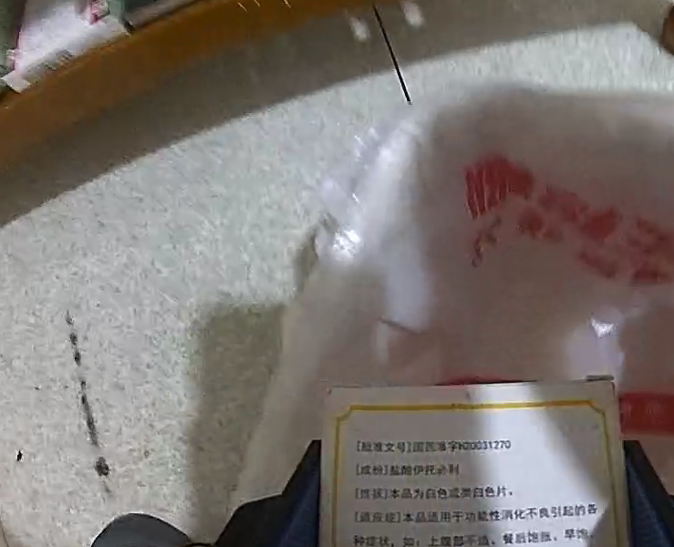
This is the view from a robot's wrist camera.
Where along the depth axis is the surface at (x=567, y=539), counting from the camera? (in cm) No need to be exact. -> Approx. 9 centimetres
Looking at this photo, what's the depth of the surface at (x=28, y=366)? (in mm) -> Approx. 459 millimetres
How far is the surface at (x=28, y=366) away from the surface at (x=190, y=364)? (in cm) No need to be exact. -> Approx. 18 centimetres
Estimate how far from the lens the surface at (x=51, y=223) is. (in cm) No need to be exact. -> Approx. 49 centimetres
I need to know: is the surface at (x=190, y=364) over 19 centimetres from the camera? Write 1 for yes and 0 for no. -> 1
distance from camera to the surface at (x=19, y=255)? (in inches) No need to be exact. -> Approx. 19 inches
